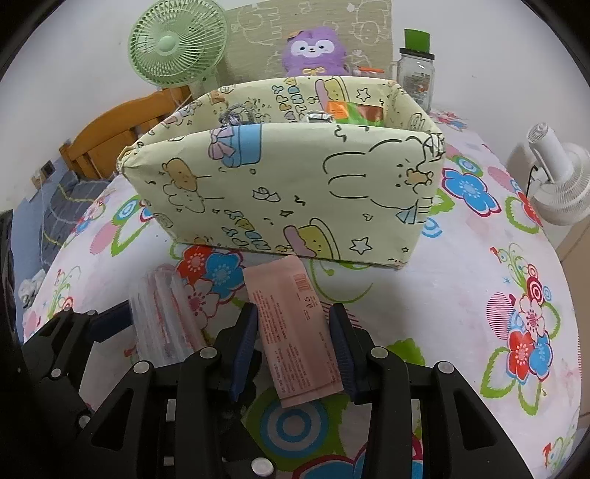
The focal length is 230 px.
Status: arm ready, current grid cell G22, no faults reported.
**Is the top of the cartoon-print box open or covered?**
Open at the top

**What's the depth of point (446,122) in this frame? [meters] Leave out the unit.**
0.321

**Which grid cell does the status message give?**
G22

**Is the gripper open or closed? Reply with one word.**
Open

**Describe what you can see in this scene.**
A pale yellow box with cartoon prints sits on a table covered by a white cloth with colourful flowers. A pinkish packet with printed text lies in front of it, between the black gripper fingers. Behind the box are a green fan, a purple plush toy and a clear jar with a green top, and a white fan stands off to the right.

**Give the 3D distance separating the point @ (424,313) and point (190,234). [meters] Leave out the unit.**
0.178

